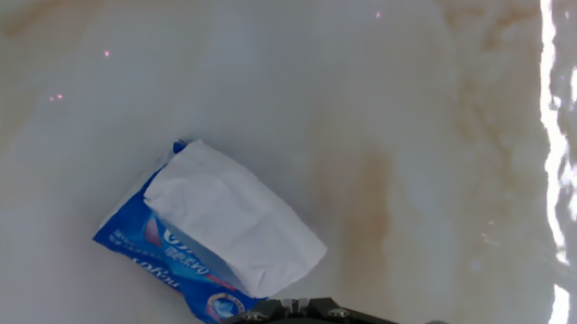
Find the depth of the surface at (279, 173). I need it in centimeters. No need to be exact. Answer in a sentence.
Looking through the camera, the surface at (279, 173) is about 42 cm away.
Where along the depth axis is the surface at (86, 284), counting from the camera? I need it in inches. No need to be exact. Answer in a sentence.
The surface at (86, 284) has a depth from the camera of 16 in.
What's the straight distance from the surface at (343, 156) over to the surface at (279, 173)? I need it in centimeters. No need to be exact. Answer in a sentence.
The estimated distance from the surface at (279, 173) to the surface at (343, 156) is 6 cm.
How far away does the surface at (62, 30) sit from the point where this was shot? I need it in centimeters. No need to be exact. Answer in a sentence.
The estimated depth of the surface at (62, 30) from the camera is 39 cm.
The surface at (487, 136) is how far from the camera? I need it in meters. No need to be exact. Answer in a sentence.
The surface at (487, 136) is at a depth of 0.43 m.
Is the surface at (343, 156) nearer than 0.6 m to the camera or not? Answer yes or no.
Yes
